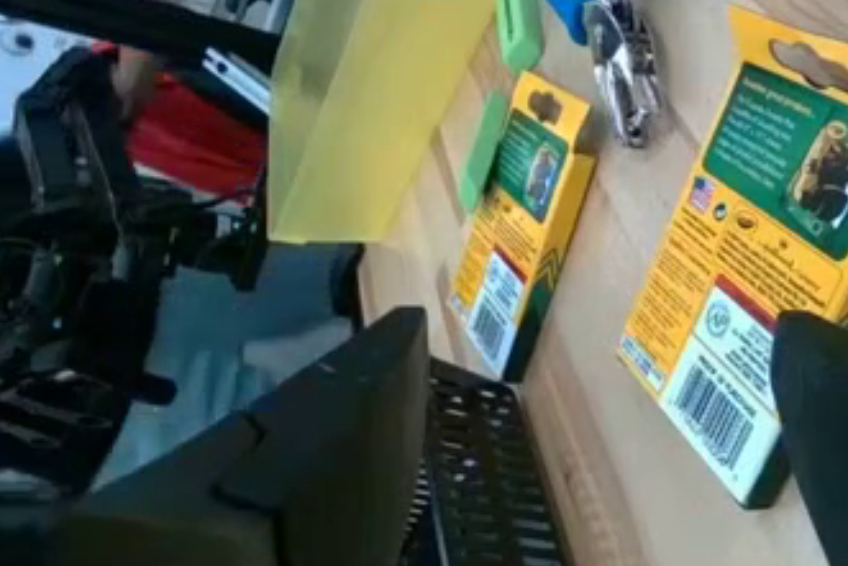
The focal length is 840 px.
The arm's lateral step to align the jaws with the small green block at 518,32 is 13 mm to the left.
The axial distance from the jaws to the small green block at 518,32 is 286 mm.
